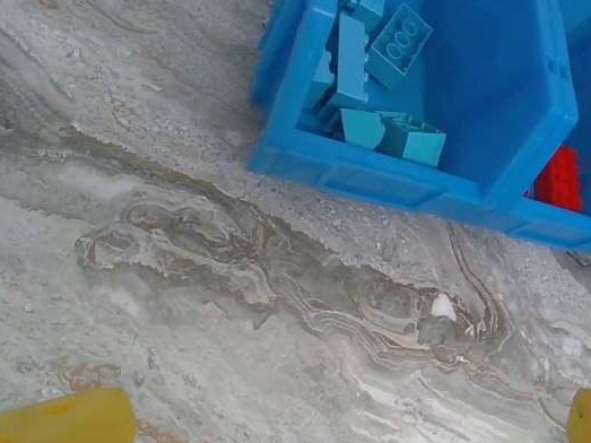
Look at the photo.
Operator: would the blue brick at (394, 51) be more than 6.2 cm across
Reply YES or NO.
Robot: NO
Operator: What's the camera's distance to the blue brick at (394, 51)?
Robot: Maybe 32.4 cm.
